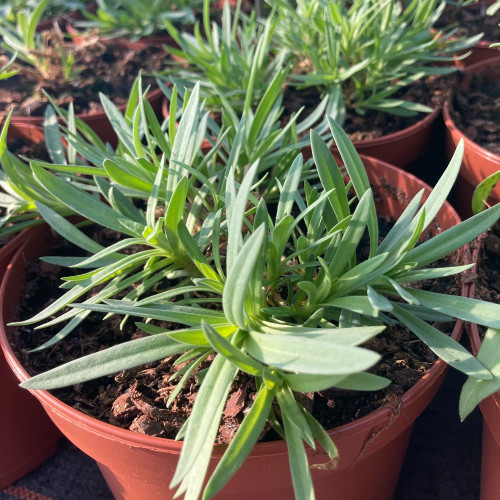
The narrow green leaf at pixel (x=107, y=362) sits 264 millimetres from the camera.
